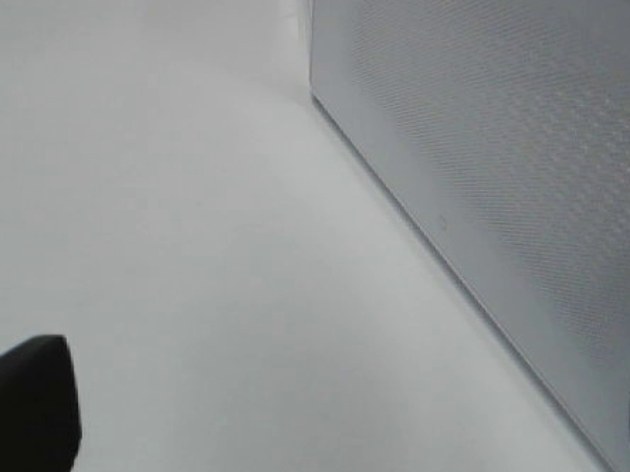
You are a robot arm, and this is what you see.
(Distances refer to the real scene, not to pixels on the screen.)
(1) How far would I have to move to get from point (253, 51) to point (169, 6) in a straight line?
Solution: Approximately 99 millimeters
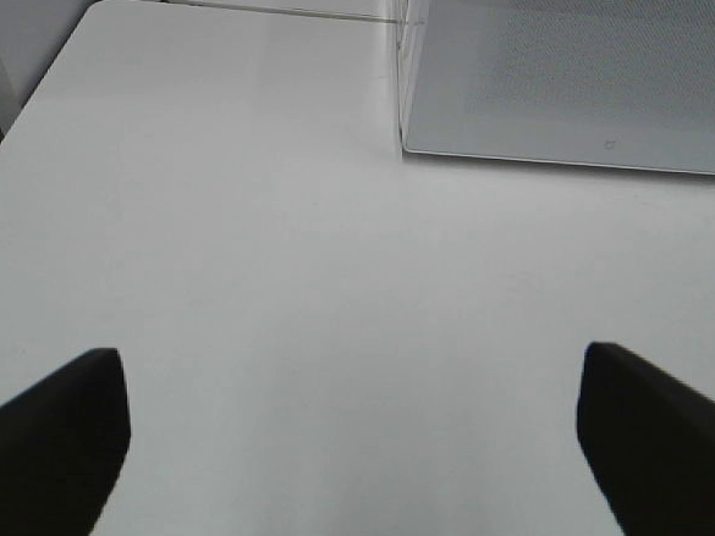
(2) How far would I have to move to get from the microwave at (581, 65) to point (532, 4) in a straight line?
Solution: Approximately 67 millimeters
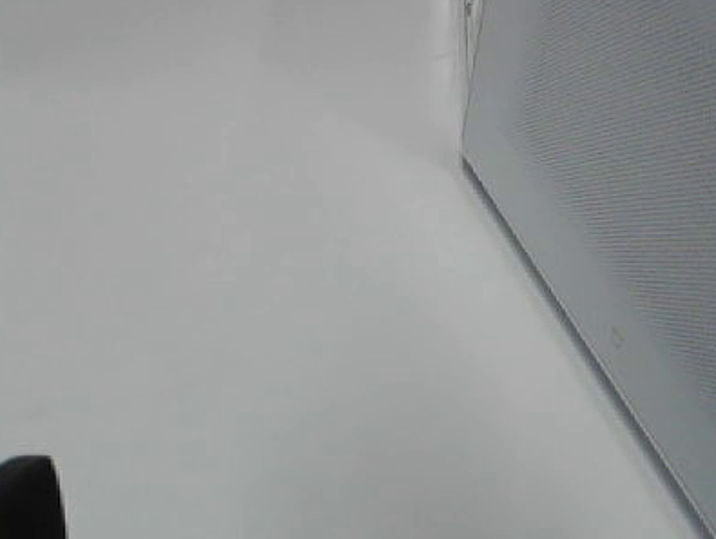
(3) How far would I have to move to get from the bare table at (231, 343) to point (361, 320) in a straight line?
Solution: Approximately 67 millimeters
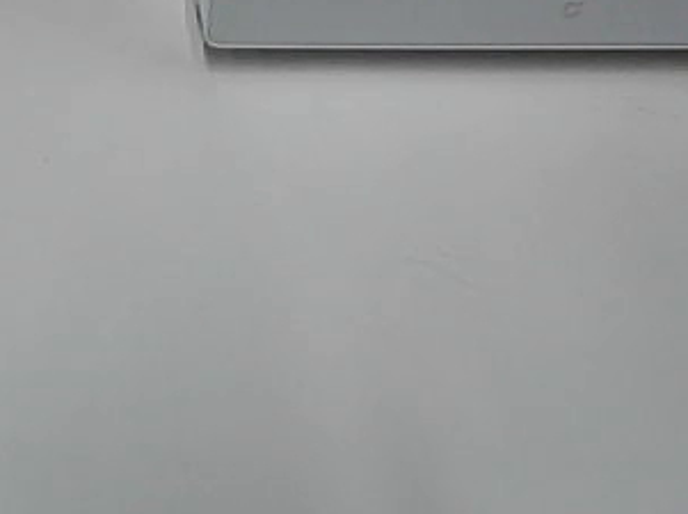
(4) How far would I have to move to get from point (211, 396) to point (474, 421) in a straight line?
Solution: Approximately 99 millimeters
